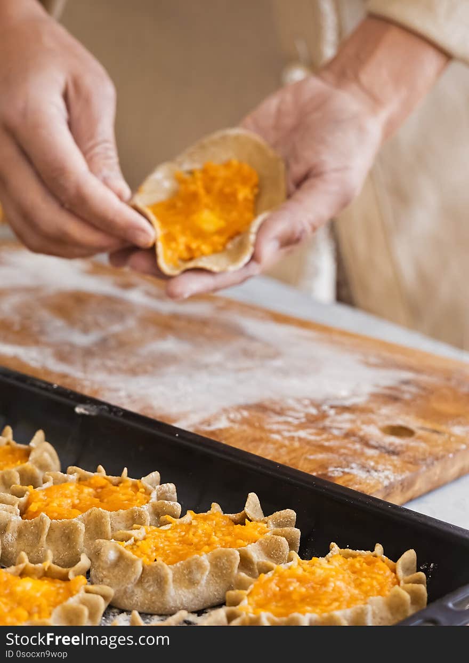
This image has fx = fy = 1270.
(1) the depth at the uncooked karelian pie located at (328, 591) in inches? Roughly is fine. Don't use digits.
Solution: Twenty inches.
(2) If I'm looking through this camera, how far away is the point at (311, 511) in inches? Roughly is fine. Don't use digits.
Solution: Twenty-two inches.
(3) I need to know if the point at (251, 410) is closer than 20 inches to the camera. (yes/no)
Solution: No.
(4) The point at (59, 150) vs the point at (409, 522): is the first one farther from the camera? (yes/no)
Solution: Yes.
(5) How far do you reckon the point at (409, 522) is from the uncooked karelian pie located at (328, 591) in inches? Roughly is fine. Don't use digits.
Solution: Two inches.
